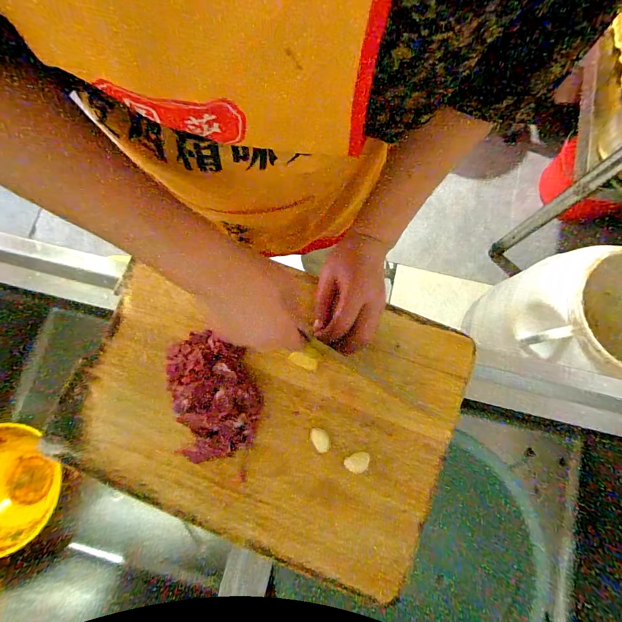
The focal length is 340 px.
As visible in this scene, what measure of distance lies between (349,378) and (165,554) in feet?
1.545

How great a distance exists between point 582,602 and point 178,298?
74.7cm

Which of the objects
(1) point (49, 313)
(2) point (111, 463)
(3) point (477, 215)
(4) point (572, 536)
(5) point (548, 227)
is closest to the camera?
(2) point (111, 463)

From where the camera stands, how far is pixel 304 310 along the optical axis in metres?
0.414

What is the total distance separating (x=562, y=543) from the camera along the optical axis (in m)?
0.572

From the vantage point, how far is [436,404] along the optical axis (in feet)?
1.330

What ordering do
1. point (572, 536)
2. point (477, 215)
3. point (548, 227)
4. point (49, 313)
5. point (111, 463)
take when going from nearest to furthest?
point (111, 463) < point (572, 536) < point (49, 313) < point (548, 227) < point (477, 215)

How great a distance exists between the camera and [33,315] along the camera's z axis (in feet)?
2.079

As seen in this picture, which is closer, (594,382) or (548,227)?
(594,382)

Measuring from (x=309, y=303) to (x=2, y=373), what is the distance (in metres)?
0.585

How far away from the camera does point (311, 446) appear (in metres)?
0.392

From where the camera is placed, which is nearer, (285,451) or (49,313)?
(285,451)

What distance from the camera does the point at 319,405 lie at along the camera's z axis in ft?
1.315

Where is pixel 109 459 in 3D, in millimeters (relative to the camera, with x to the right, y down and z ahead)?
(-231, 170, 387)

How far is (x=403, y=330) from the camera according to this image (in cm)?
41.9

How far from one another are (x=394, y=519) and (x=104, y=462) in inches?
13.23

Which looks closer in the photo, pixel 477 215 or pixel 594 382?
pixel 594 382

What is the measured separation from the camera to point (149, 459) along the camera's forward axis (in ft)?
1.290

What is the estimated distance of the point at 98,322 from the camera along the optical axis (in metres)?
0.744

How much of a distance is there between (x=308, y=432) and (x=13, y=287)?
1.923 feet

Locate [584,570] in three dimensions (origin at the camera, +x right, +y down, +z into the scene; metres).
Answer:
(0.427, 0.405, 0.527)

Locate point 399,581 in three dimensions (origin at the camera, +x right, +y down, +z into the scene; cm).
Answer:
(9.4, 28.8, 35.9)

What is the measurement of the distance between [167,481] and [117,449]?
7.0 cm
